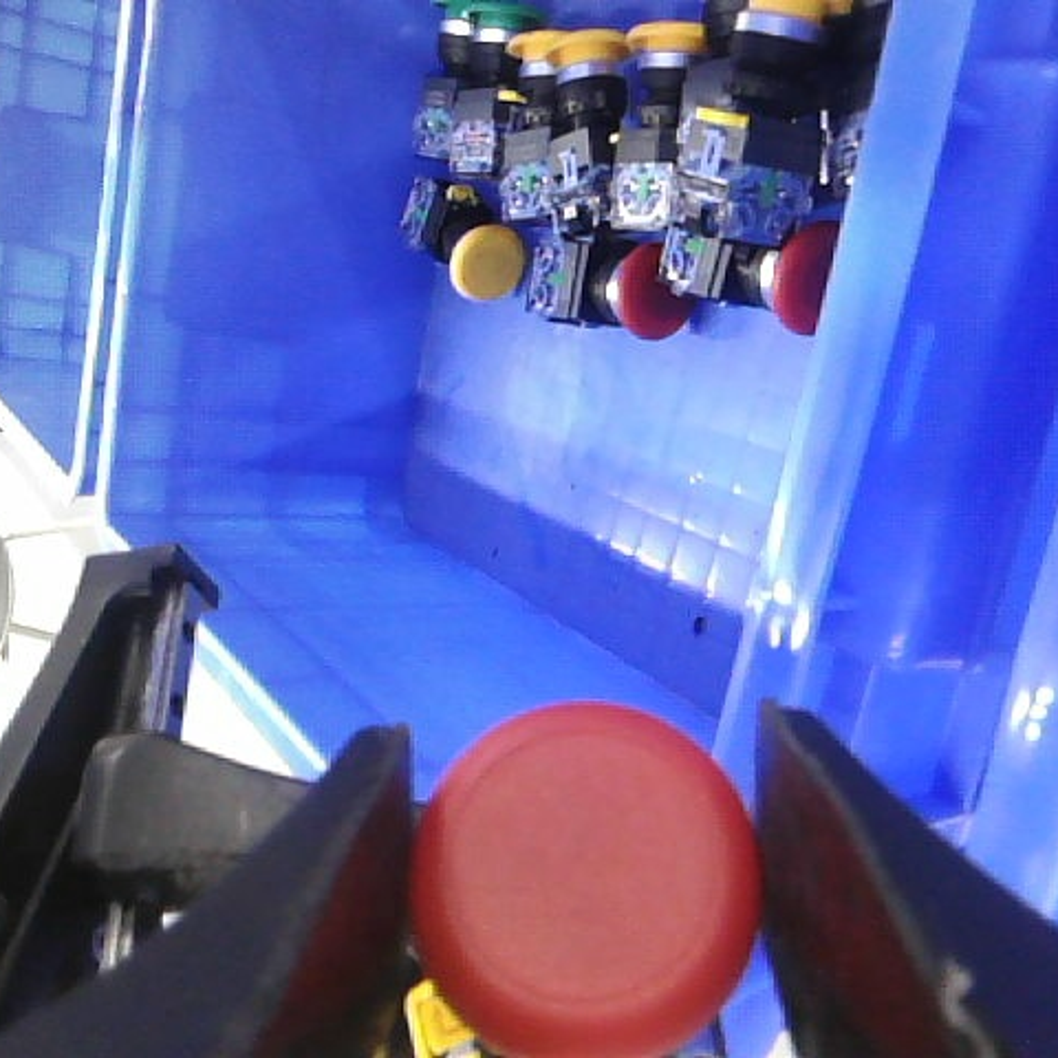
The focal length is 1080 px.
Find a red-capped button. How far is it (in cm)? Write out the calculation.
Location: (587, 871)
Edge pixels: (413, 879), (759, 879)
Span in pixels = 759 - 413 = 346 px
Real span ≈ 3.3 cm
Depth = focal length × real span / span in pixels = 1080 × 3.3 / 346 = 10.3 cm
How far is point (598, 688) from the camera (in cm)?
41.2
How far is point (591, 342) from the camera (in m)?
0.47
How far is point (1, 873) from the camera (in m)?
0.15
